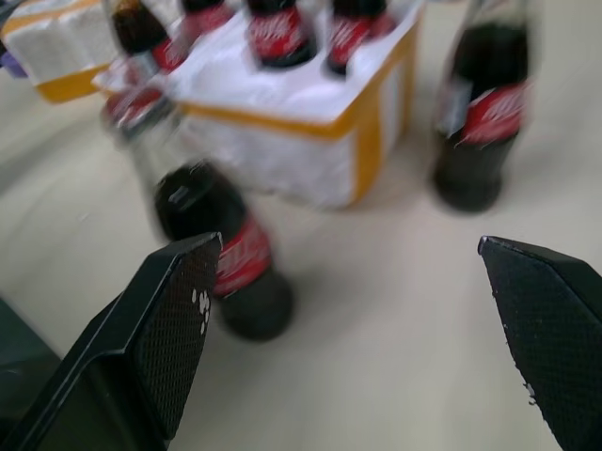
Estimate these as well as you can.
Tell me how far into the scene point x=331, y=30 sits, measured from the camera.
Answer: 11.2 inches
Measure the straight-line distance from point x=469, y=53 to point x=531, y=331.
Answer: 7.3 inches
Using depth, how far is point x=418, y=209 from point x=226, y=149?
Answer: 6.5 inches
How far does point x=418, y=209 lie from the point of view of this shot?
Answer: 12.0 inches
